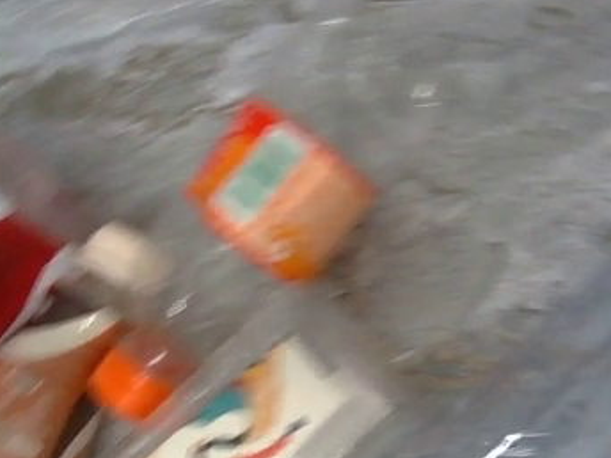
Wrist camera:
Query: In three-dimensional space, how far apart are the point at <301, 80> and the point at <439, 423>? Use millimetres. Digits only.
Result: 151
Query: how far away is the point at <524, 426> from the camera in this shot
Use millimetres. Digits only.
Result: 226
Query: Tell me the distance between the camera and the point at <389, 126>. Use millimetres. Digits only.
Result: 277
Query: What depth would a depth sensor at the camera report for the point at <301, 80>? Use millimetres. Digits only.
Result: 296
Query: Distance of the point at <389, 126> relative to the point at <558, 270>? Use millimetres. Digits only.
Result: 88
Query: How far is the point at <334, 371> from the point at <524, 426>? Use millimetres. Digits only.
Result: 77
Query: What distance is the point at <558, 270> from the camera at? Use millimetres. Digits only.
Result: 238
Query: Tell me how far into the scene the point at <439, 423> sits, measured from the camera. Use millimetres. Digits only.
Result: 235
